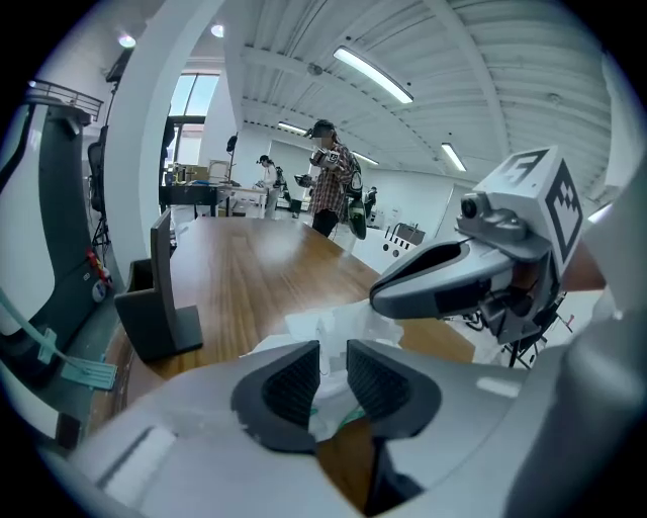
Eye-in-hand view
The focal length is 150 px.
<question>Point [222, 168] — depth in metres? Leave out the unit.</question>
<answer>4.0</answer>
<question>Estimate the camera's range to point [273, 143]. (Unit: metres) Leave out the unit.</question>
<answer>4.3</answer>
<question>Is point [405, 165] farther from the camera than point [322, 274], or is it the other way around?</question>
<answer>point [405, 165]</answer>
<question>Find the depth of point [358, 154]. (Unit: metres) Leave out the unit.</question>
<answer>4.1</answer>
